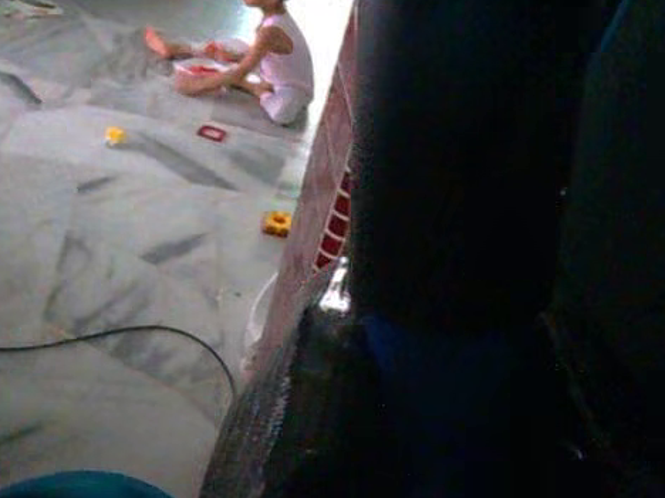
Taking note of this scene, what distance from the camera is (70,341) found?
3.219 feet

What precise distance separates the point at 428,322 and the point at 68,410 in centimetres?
95.0

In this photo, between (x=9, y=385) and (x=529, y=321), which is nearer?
(x=529, y=321)

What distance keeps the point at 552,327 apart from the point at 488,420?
0.52 inches

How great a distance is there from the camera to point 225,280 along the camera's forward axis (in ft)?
3.854

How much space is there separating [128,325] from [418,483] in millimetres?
1034

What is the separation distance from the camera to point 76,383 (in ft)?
3.040

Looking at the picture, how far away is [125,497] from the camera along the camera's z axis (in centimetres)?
56.5

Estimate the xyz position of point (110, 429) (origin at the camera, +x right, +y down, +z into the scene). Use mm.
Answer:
(-326, 267, 883)

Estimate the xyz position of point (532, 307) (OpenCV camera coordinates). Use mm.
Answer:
(22, 6, 62)

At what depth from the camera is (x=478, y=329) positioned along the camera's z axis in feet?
0.200

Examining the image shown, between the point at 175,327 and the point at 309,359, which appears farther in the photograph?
the point at 175,327

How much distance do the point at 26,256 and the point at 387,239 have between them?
1.183 metres

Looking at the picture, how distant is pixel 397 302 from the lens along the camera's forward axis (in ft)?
0.206

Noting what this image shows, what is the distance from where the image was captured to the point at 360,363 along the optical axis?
6.5cm

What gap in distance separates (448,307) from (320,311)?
1.6cm

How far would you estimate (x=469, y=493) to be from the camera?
0.066m

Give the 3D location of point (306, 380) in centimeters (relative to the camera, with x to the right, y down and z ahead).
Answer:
(-0.3, 1.4, 6.1)

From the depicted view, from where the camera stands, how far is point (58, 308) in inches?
40.42

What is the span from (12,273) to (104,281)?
0.492 ft

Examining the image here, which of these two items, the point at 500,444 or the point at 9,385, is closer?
the point at 500,444
